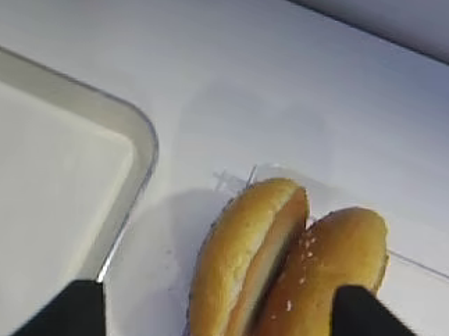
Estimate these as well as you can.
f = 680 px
Tell me the sideways offset of the tray at (138, 138) relative to the end effector. (Unit: centimeters) Use signs: + is right. -4.9
Along the gripper's pointing direction, would the tray at (138, 138) lie beyond a 18 centimeters advance? Yes.
